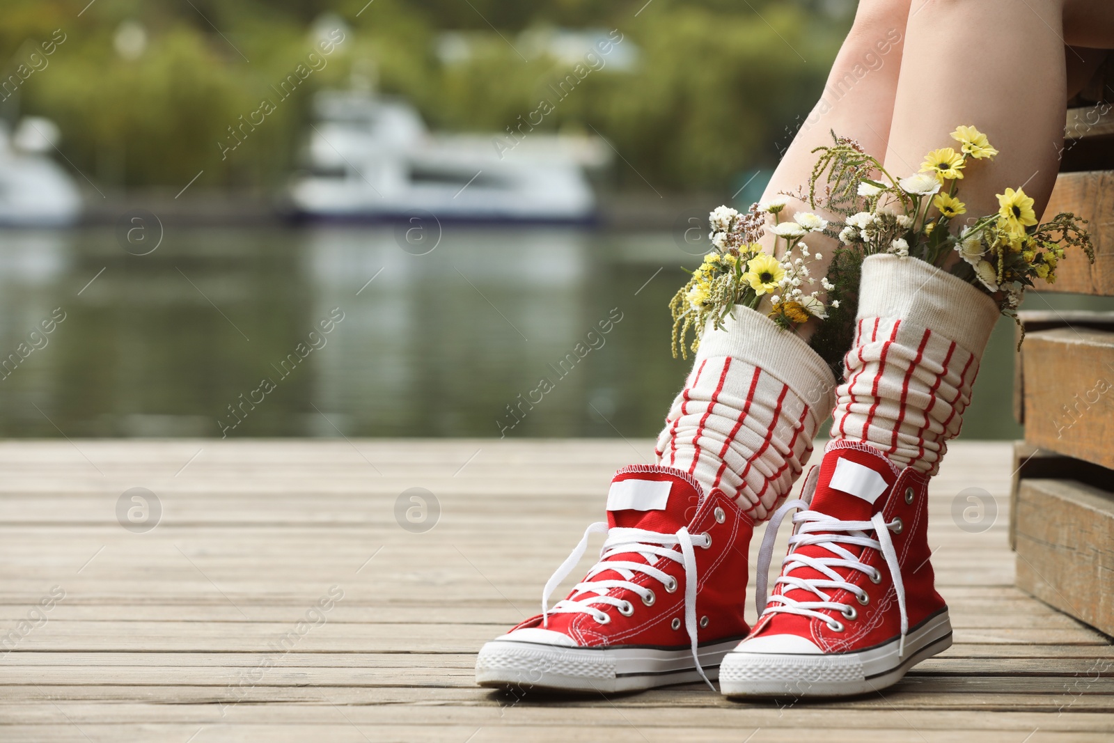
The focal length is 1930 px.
What's the depth to the red sneaker seen at x=638, y=596? [meters] Just the number.
Answer: 1.64
Give me the direct distance from the sneaker's white rubber toe cap seen at x=779, y=645 to the point at x=913, y=144. [meters] Just the number.
Answer: 0.45
Compute the depth of the sneaker's white rubber toe cap seen at x=779, y=645 in camera coordinates. [meters] Just the number.
Answer: 1.59
i need the depth for the scrunched sock cuff seen at x=911, y=360
[meters] Just the number.
Answer: 1.65
How far is the red sneaker seen at x=638, y=596 located from the scrunched sock cuff seen at x=911, y=360? [meters] Just the number.
Answer: 0.31
What is the distance between the camera and the point at x=1110, y=373? [meters] Just the number.
Answer: 1.81
